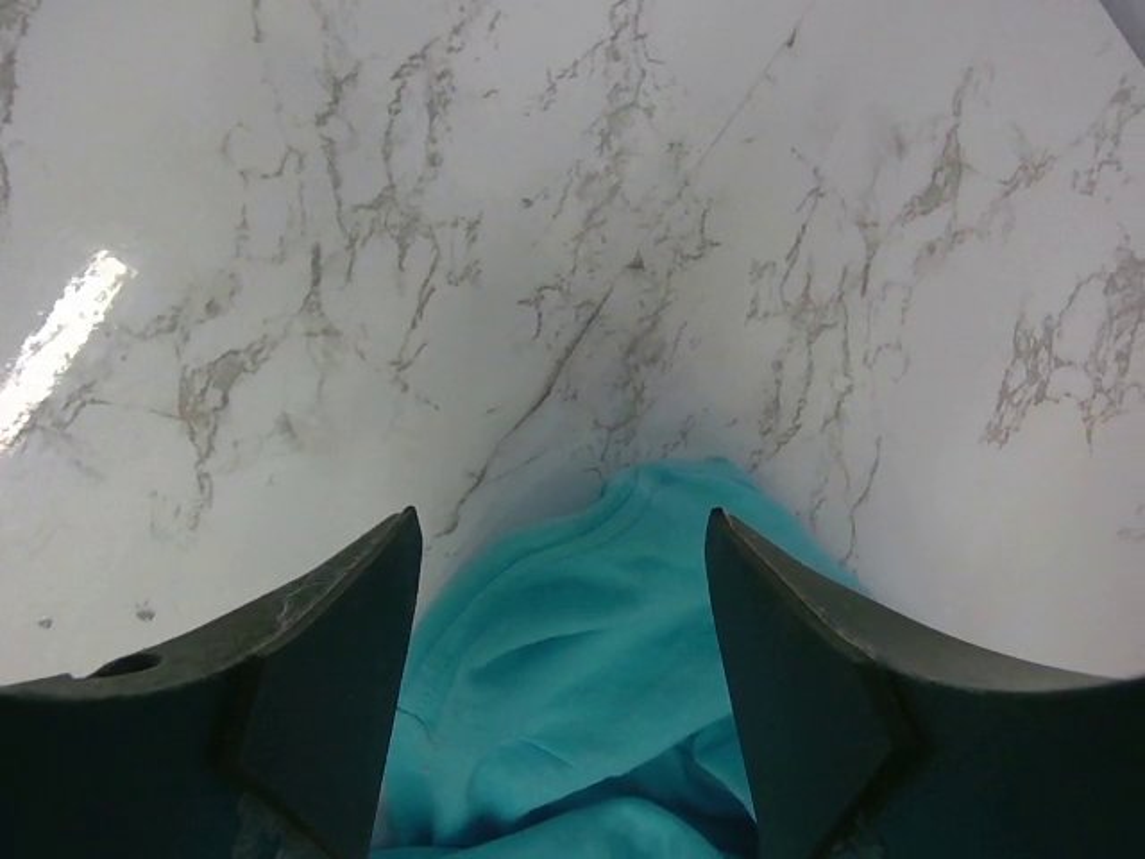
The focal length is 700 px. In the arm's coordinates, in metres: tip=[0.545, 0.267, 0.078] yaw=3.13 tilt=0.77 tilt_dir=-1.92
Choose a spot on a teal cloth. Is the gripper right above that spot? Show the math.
Teal cloth: at (566, 729)
Going straight down, the gripper lands at: (500, 475)
Gap right in the image ≈ 0.013 m
Gap up in the image ≈ -0.072 m
Image right, in the arm's axes = (cos(yaw), sin(yaw)) = (cos(3.13), sin(3.13)) = (-1.000, 0.012)
Image up, in the arm's axes = (-sin(yaw), cos(yaw)) = (-0.012, -1.000)
Move = gap right × image right + gap up × image up = 0.013 × (-1.000, 0.012) + (-0.072) × (-0.012, -1.000) = (-0.012, 0.072) m
Goal = tip + move = (0.545, 0.267) + (-0.012, 0.072) = (0.533, 0.339) m
Distance to move = √((-0.012)² + 0.072²) = 0.073 m
Lined up (within 0.02 m)? 0.073 ≥ 0.02, so no
